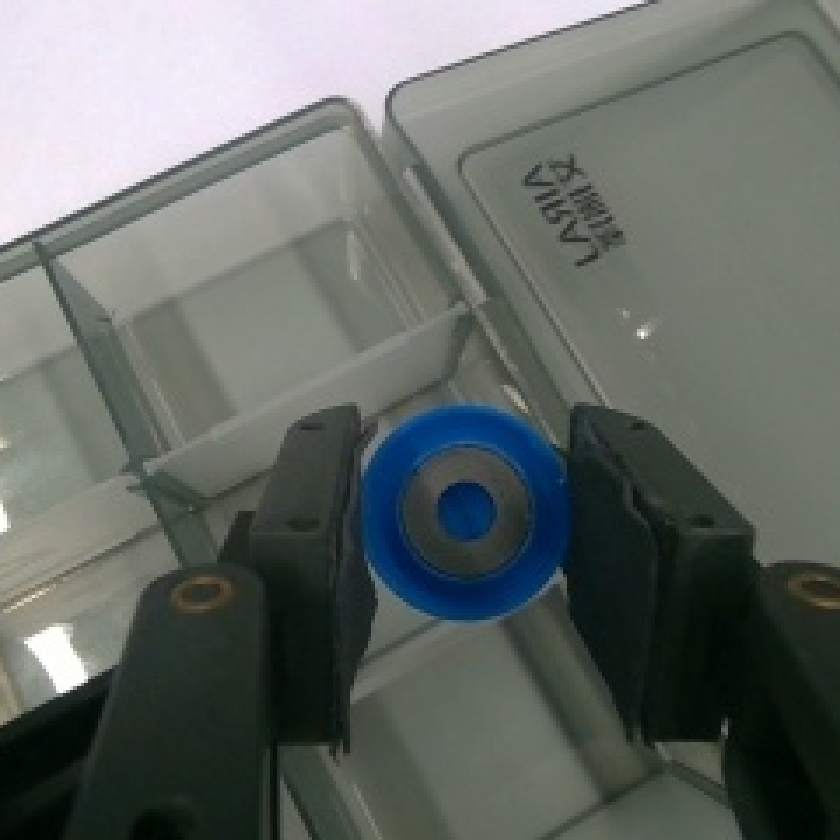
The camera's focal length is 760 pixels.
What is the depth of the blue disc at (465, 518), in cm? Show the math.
True span ≈ 2.5 cm
Edge pixels: (465, 407), (465, 617)
Span in the image = 617 − 407 = 210 px
Depth = focal length × true span / span in the image = 760 × 2.5 / 210 = 9.0 cm
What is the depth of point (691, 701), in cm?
7.3
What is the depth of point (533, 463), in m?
0.090
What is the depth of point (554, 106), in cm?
17.3
